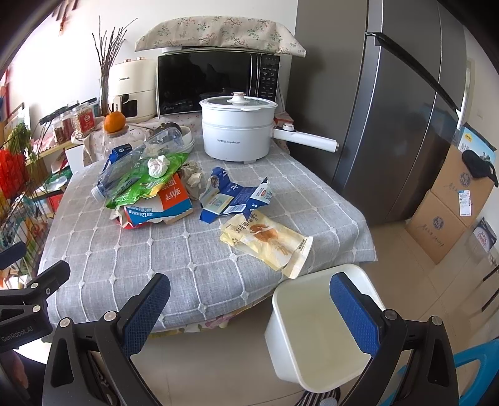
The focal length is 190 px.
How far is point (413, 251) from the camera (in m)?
0.75
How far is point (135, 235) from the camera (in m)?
0.32
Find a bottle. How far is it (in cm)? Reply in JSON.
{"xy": [131, 166], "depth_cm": 32.2}
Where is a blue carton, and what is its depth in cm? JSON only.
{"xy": [234, 200], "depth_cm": 41.8}
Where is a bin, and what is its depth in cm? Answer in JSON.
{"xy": [311, 331], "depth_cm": 39.1}
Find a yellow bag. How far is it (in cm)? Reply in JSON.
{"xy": [268, 244], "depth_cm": 31.5}
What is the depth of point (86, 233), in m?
0.30
